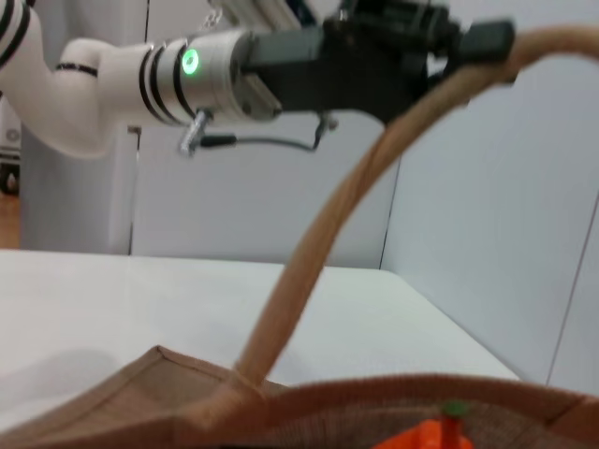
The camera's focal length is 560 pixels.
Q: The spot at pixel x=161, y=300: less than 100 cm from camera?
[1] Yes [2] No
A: [1]
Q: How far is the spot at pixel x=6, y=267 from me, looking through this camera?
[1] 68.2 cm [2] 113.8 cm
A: [1]
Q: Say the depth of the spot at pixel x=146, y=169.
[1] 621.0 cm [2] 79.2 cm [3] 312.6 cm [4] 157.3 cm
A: [2]
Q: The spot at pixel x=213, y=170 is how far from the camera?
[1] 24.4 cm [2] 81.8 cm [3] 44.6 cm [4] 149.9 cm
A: [2]
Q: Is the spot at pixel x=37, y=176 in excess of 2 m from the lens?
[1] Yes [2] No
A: [2]
